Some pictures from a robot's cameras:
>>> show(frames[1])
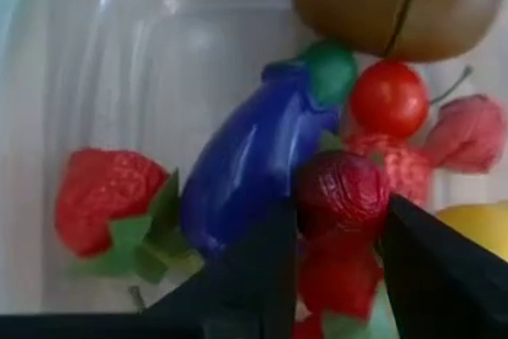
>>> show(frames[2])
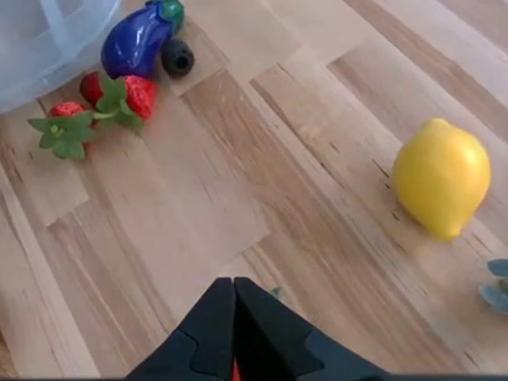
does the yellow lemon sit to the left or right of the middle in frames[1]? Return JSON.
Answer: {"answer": "right"}
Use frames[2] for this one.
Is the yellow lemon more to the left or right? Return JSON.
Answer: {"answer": "right"}
